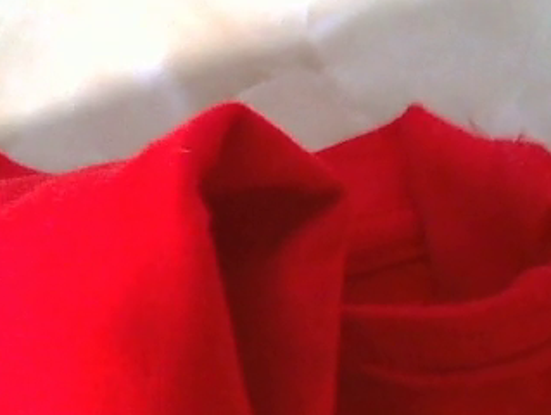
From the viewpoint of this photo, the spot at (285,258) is 4.3 in away.
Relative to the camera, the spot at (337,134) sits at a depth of 5.6 in.
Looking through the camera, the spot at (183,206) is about 3.7 in away.
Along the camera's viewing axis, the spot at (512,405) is 4.2 in out.
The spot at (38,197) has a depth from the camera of 4.4 in.
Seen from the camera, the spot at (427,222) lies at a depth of 5.0 in.
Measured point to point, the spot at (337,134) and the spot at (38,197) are 2.4 in apart.
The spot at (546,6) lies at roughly 5.0 in from the camera.
